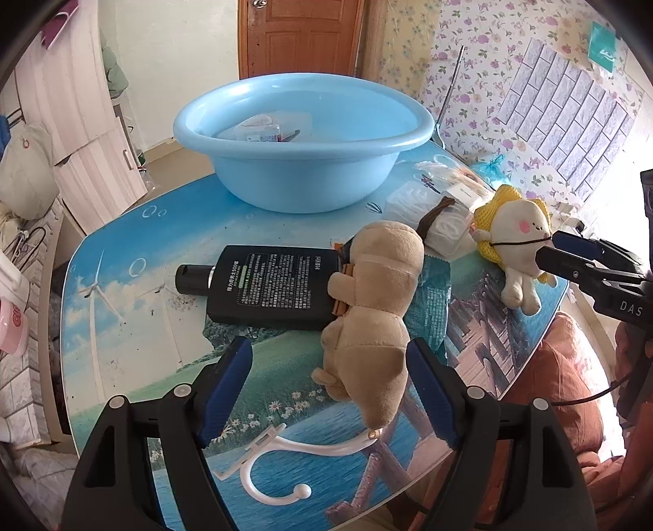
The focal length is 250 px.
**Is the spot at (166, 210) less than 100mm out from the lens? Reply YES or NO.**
NO

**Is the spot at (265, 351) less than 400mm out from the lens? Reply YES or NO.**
YES

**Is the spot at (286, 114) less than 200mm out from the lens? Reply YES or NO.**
NO

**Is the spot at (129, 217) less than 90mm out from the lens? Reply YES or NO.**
NO

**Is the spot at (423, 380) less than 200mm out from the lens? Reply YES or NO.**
YES

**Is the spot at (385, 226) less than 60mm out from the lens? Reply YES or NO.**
NO

